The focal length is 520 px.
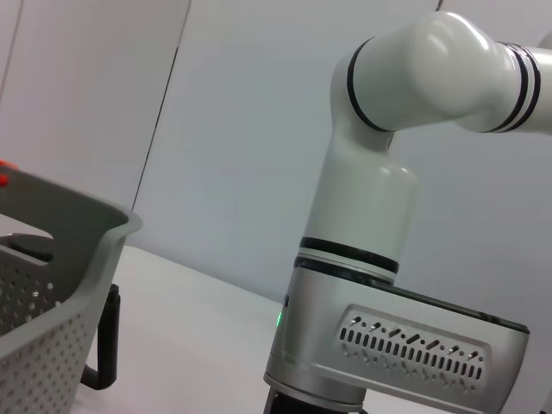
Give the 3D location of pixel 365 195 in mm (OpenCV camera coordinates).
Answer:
(59, -9, 326)

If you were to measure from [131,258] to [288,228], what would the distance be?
26.5 cm

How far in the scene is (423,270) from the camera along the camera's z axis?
2.849ft

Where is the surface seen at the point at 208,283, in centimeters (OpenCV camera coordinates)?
(-10.1, 12.0, 85.8)

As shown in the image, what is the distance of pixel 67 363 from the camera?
0.322 metres

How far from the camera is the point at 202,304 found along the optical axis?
0.766 m

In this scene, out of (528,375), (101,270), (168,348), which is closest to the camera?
(101,270)

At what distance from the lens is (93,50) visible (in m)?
0.729

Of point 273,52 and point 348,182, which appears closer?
point 348,182

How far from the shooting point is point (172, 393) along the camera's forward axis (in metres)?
0.520

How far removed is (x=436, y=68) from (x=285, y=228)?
620 millimetres

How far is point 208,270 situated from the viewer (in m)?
0.932

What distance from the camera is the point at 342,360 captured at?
1.014 ft

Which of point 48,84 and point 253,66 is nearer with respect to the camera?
point 48,84

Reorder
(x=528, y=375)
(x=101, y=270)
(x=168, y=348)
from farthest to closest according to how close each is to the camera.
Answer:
(x=528, y=375) > (x=168, y=348) > (x=101, y=270)

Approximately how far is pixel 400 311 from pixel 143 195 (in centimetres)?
70.7

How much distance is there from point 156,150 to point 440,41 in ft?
2.284

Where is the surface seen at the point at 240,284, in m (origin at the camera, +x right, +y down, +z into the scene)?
(-0.053, 0.131, 0.925)

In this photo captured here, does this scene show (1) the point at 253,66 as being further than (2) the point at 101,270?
Yes

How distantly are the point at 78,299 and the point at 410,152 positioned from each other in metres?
0.668

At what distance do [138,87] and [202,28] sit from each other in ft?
0.483

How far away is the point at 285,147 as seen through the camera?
0.889 m

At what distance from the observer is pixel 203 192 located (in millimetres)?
921
